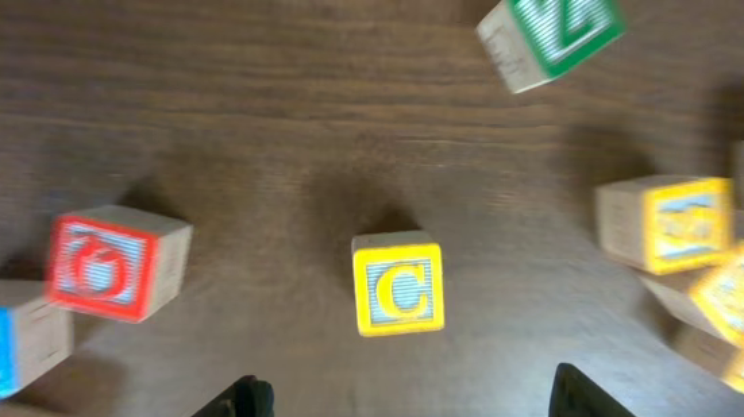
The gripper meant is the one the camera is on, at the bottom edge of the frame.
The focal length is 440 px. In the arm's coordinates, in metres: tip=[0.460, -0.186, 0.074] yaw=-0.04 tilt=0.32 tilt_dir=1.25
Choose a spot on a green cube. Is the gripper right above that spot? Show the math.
Green cube: pixel (540, 34)
Where the gripper would land: (378, 317)
Gap right in the image: about 0.052 m
Gap up in the image: about 0.095 m
Image right, in the arm's axes = (cos(yaw), sin(yaw)) = (cos(-0.04), sin(-0.04)) = (0.999, -0.040)
Image up, in the arm's axes = (-sin(yaw), cos(yaw)) = (0.040, 0.999)
Move = gap right * image right + gap up * image up = 0.052 * (0.999, -0.040) + 0.095 * (0.040, 0.999) = (0.056, 0.093) m
Target = tip + move = (0.460, -0.186) + (0.056, 0.093) = (0.516, -0.093) m
Length of the move = sqrt(0.056^2 + 0.093^2) = 0.109 m
Lined up (within 0.02 m)? 0.109 >= 0.02, so no
